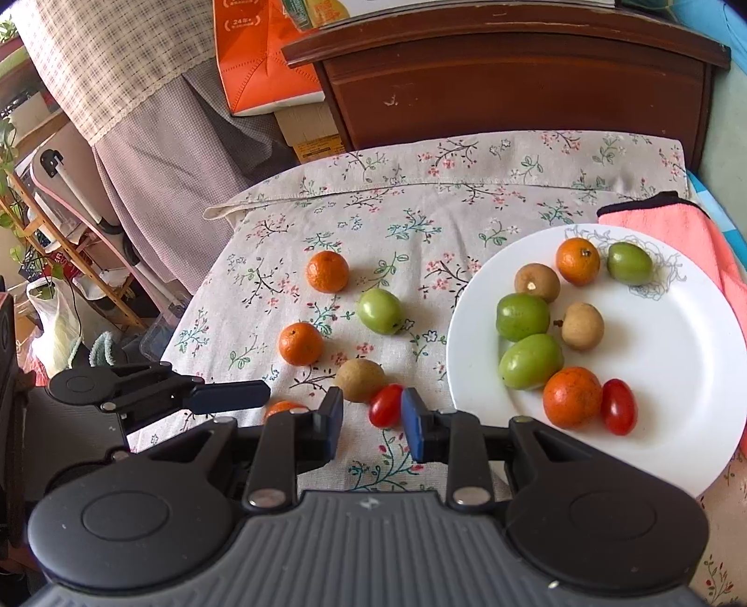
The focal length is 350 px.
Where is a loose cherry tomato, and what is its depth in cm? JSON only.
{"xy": [385, 405], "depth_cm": 18.4}
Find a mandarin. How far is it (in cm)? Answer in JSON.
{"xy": [578, 260], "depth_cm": 18.8}
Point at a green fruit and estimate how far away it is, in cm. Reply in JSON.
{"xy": [629, 263], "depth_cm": 17.4}
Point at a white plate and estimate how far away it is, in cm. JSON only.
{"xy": [654, 374], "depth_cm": 14.8}
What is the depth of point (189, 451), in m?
0.073
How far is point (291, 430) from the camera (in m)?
0.084
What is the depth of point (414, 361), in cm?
21.4
